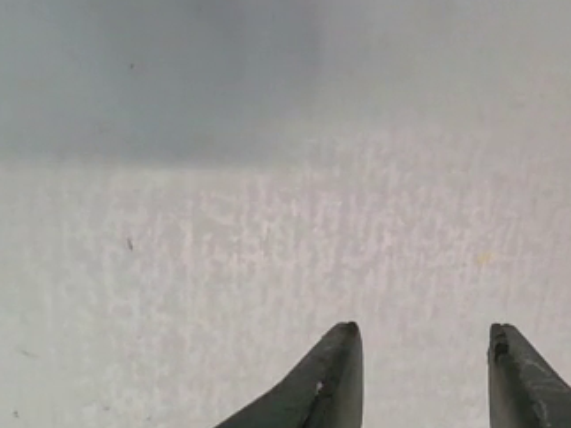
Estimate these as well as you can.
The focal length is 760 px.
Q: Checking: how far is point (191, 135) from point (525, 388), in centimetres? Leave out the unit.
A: 9.5
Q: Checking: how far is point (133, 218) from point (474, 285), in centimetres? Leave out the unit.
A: 9.0
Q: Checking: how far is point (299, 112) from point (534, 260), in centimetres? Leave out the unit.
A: 8.1
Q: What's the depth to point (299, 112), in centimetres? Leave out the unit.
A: 17.0
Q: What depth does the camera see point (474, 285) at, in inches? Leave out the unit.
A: 8.0
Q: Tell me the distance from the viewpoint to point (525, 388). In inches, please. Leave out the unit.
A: 3.9
